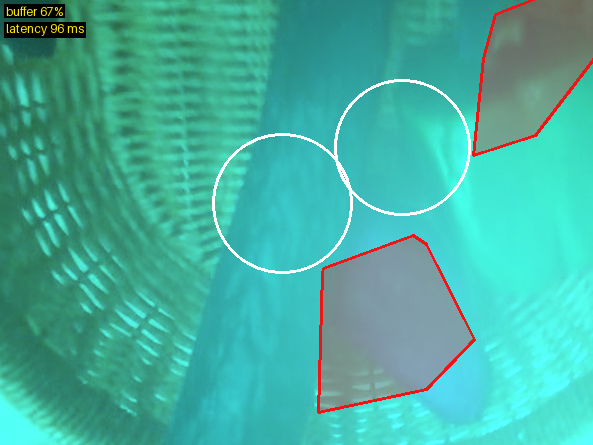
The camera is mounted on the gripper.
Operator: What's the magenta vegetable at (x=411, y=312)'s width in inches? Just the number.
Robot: 1.7
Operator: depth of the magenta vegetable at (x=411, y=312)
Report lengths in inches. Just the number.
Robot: 11.3
